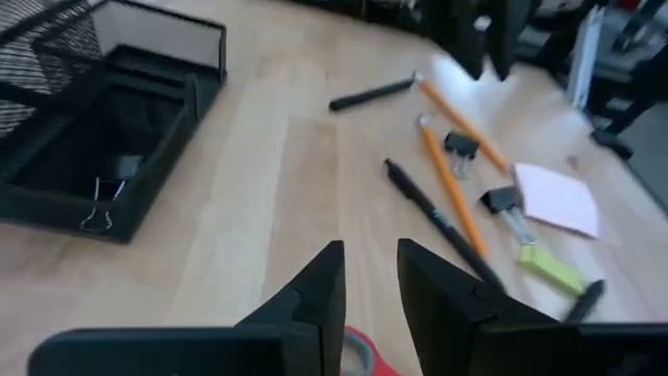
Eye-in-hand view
whats closer to the camera the binder clip at [459, 144] or the surface at [482, 85]
A) the binder clip at [459, 144]
B) the surface at [482, 85]
A) the binder clip at [459, 144]

Next: depth of the surface at [606, 259] minus depth of the surface at [241, 216].
A) 65 mm
B) 128 mm
C) 181 mm
D) 91 mm
A) 65 mm

How far is the surface at [199, 300] located from the binder clip at [459, 144]?
A) 274 mm
B) 530 mm
A) 274 mm

